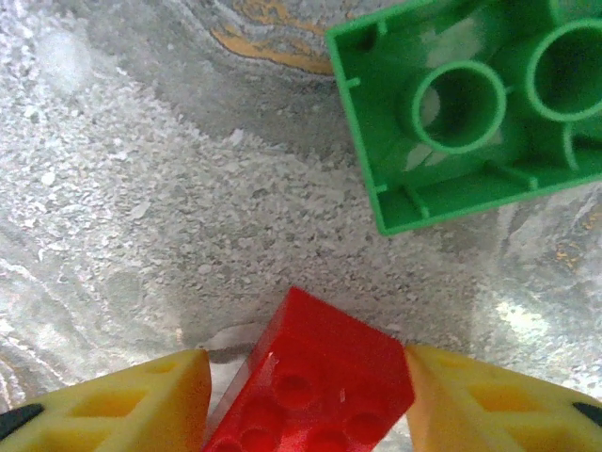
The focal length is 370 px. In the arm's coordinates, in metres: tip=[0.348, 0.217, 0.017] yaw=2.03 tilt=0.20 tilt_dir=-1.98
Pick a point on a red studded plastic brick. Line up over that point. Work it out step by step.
Red studded plastic brick: pixel (310, 386)
Going straight down, the gripper lands at: (306, 365)
Gap right in the picture ≈ 0.003 m
Gap up in the picture ≈ 0.009 m (as if seen from straight overhead; perspective puts the point's pixel below the landing spot)
Picture right, in the arm's axes = (cos(yaw), sin(yaw)) = (cos(2.03), sin(2.03)) = (-0.443, 0.896)
Picture up, in the arm's axes = (-sin(yaw), cos(yaw)) = (-0.896, -0.443)
Move = gap right * picture right + gap up * picture up = 0.003 * (-0.443, 0.896) + 0.009 * (-0.896, -0.443) = (-0.009, -0.001) m
New position = tip + move = (0.348, 0.217) + (-0.009, -0.001) = (0.339, 0.216) m
Length of the move = sqrt((-0.009)^2 + (-0.001)^2) = 0.009 m
Lined up before moving (within 0.02 m)? 0.009 < 0.02, so yes
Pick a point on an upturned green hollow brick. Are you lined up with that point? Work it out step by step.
Upturned green hollow brick: pixel (442, 201)
Going straight down, the gripper lands at: (306, 365)
Gap right in the picture ≈ 0.025 m
Gap up in the picture ≈ 0.047 m
Picture right, in the arm's axes = (cos(yaw), sin(yaw)) = (cos(2.03), sin(2.03)) = (-0.443, 0.896)
Picture up, in the arm's axes = (-sin(yaw), cos(yaw)) = (-0.896, -0.443)
Move = gap right * picture right + gap up * picture up = 0.025 * (-0.443, 0.896) + 0.047 * (-0.896, -0.443) = (-0.053, 0.002) m
New position = tip + move = (0.348, 0.217) + (-0.053, 0.002) = (0.295, 0.219) m
Length of the move = sqrt((-0.053)^2 + 0.002^2) = 0.053 m
Lined up (within 0.02 m)? 0.053 >= 0.02, so no
